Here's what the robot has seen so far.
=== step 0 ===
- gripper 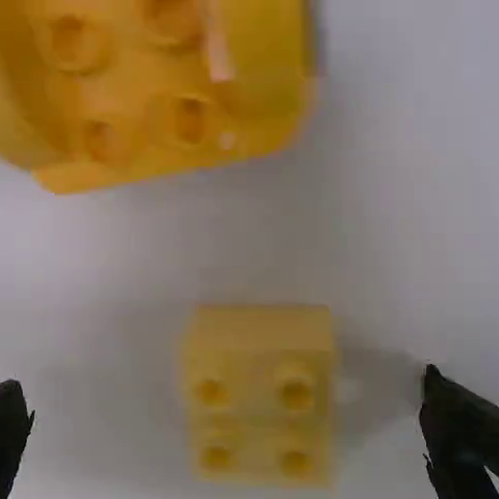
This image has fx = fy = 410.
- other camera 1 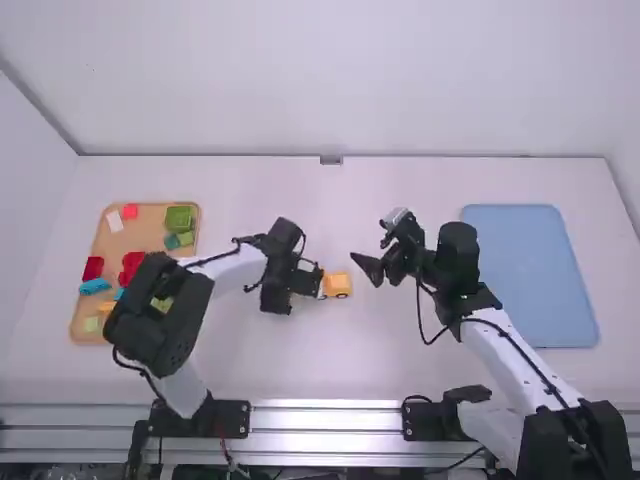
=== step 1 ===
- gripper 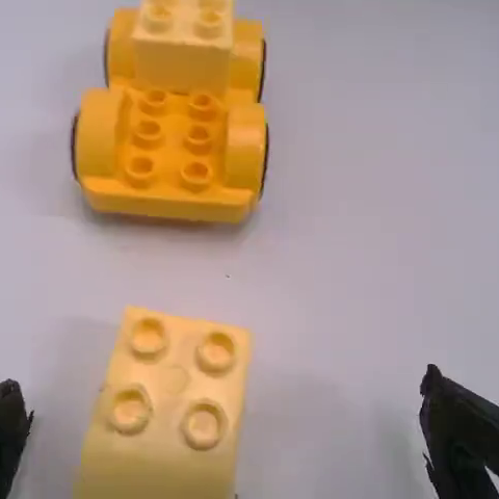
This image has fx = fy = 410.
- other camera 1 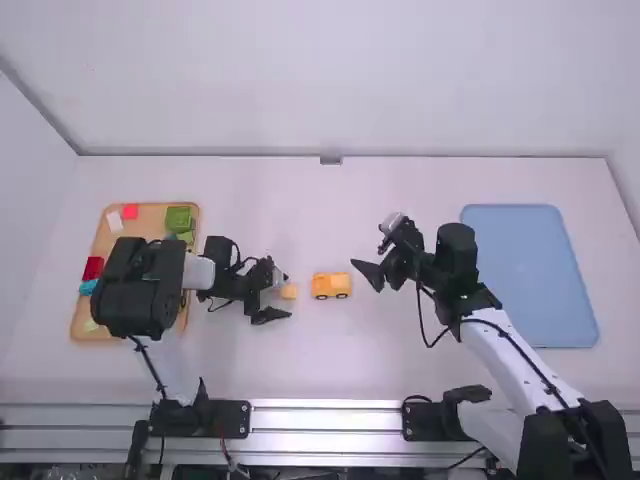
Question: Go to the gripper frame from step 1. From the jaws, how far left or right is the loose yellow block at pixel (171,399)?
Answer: 1.2 centimeters left.

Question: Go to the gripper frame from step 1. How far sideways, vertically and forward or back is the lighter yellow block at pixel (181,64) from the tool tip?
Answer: 1.4 centimeters left, then 7.0 centimeters up, then 7.7 centimeters forward.

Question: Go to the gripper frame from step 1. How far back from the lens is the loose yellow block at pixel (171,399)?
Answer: Approx. 8.8 centimeters.

